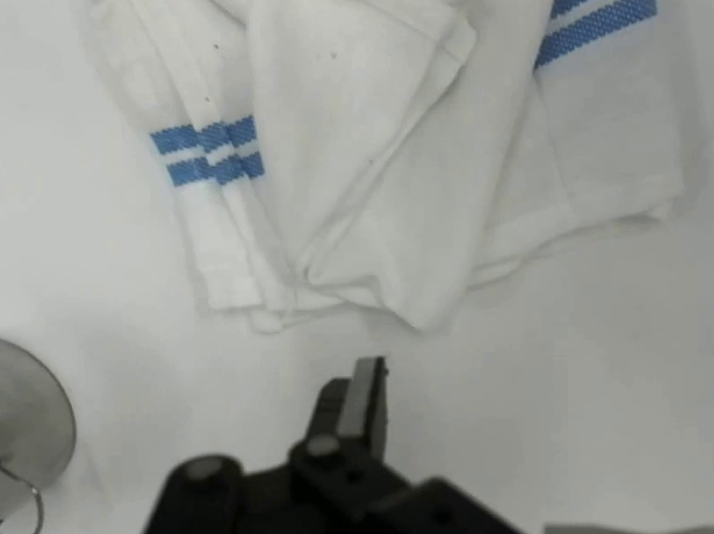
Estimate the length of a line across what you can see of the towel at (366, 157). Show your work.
Physical size: about 22.3 cm
Edge pixels: (157, 157), (684, 157)
Size in pixels = 684 - 157 = 527 px
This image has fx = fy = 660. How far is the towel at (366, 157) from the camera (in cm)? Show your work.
Depth = focal length * physical size / size in pixels = 660 * 22.3 / 527 = 27.9 cm
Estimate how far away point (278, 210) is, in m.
0.29
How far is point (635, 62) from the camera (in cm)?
25.9
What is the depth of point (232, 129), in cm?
28.3
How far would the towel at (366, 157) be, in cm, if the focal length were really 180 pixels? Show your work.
Depth = focal length * physical size / size in pixels = 180 * 22.3 / 527 = 7.6 cm
